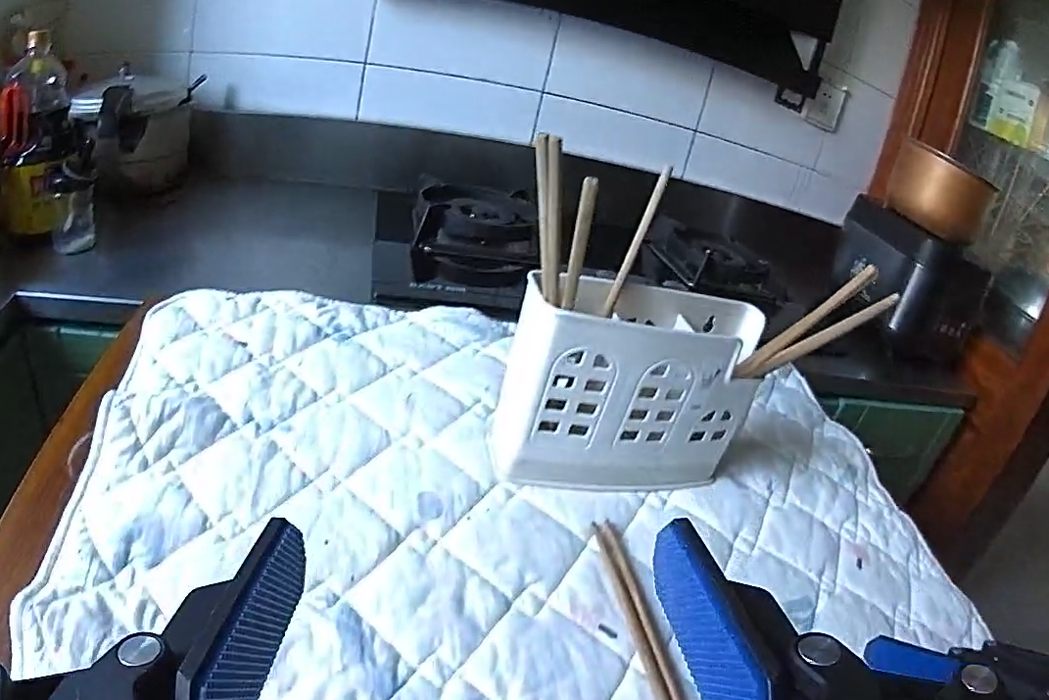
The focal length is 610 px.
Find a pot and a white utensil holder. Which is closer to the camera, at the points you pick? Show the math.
Pot: at (932, 190), depth ≈ 81.0 cm
White utensil holder: at (628, 398), depth ≈ 40.6 cm
Comparison: 40.6 < 81.0
Closer: white utensil holder
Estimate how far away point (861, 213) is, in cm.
95.9
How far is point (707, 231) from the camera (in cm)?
107.5
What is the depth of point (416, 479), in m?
0.42
